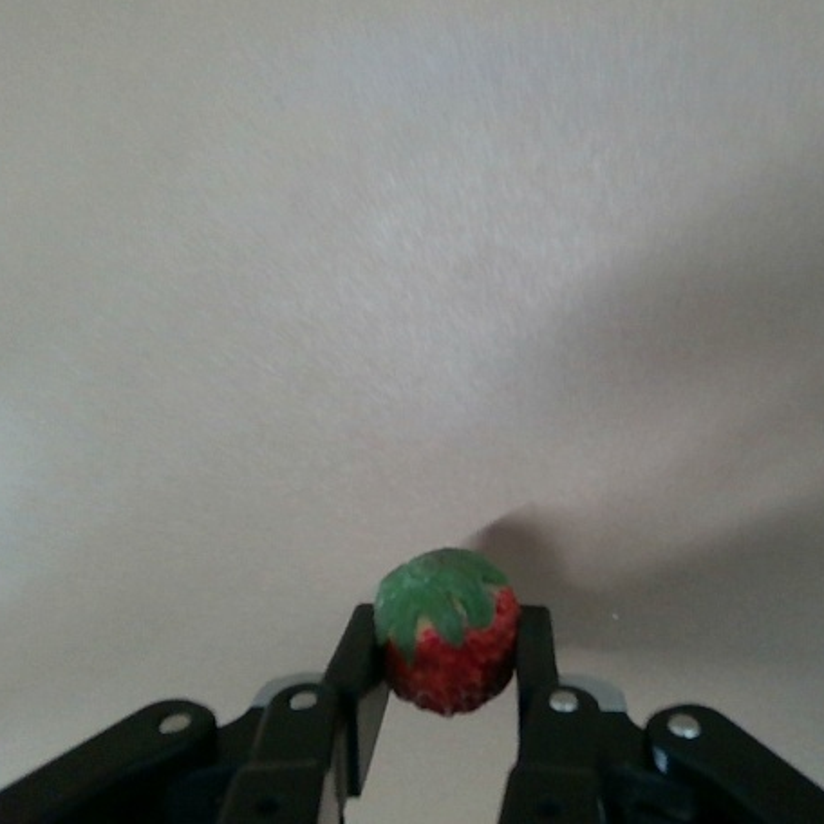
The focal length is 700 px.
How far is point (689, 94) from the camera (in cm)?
14.2
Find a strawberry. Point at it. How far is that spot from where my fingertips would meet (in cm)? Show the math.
Where the fingertips would meet: at (455, 647), depth ≈ 16.4 cm
Strawberry: at (447, 611), depth ≈ 13.7 cm
Ahead = object depth − fingertip depth = 13.7 − 16.4 = -2.7 cm
Right of the fingertips ≈ 0.0 cm
Down from the fingertips ≈ -1.7 cm
Total distance = √(ahead² + right² + down²) = √((-2.7)² + 0.0² + (-1.7)²) = 3.2 cm
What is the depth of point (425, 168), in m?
0.159
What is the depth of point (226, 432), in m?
0.185
